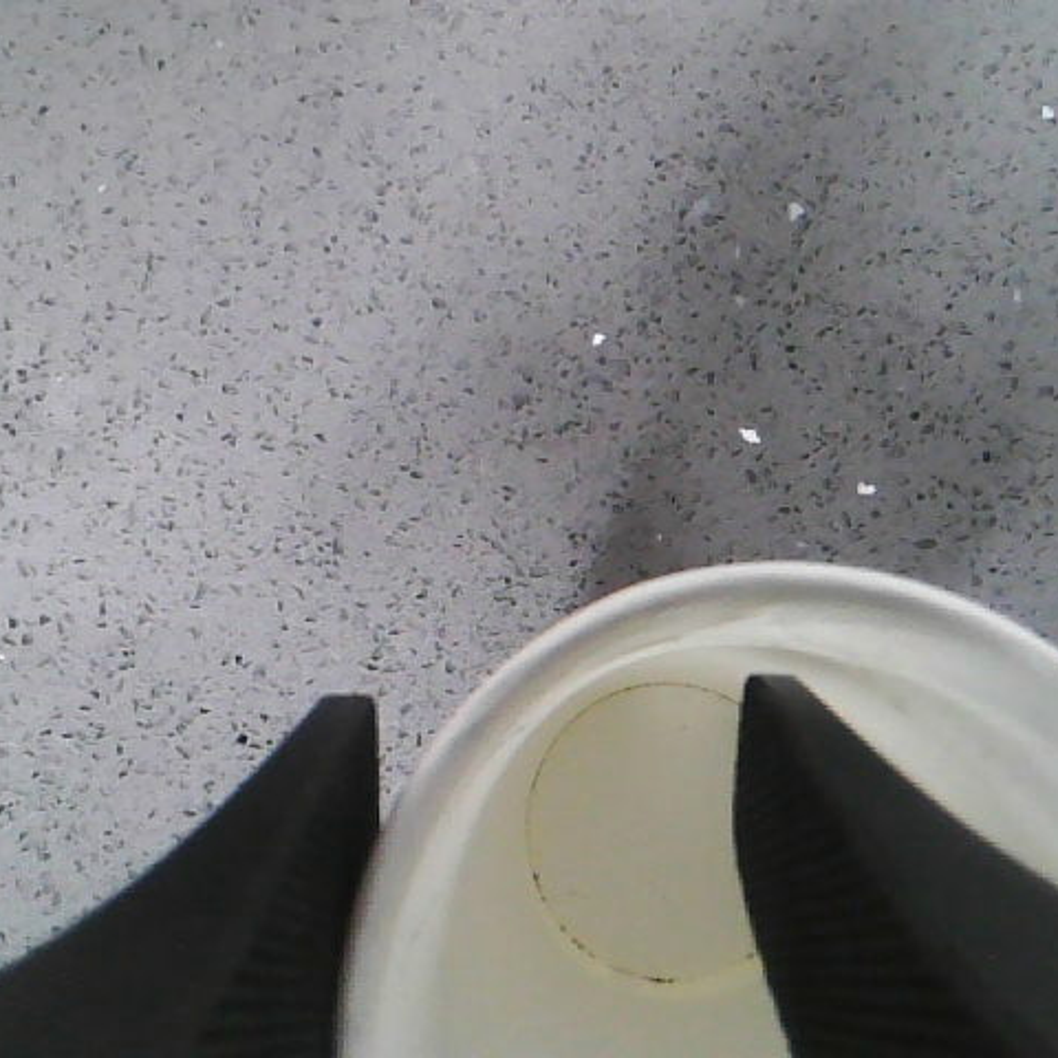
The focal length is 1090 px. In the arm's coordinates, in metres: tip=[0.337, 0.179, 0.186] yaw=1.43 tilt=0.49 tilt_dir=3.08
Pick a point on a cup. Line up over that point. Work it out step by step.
Cup: pixel (549, 913)
Spot straight below the gripper: (563, 747)
Error right in the image ≈ -0.004 m
Error up in the image ≈ -0.044 m
Image right, in the arm's axes = (cos(yaw), sin(yaw)) = (cos(1.43), sin(1.43)) = (0.140, 0.990)
Image up, in the arm's axes = (-sin(yaw), cos(yaw)) = (-0.990, 0.140)
Move = error right × image right + error up × image up = -0.004 × (0.140, 0.990) + (-0.044) × (-0.990, 0.140) = (0.043, -0.010) m
Goal = tip + move = (0.337, 0.179) + (0.043, -0.010) = (0.380, 0.169) m
Length of the move = √(0.043² + (-0.010)²) = 0.044 m
Lined up before the move (within 0.02 m)? 0.044 ≥ 0.02, so no
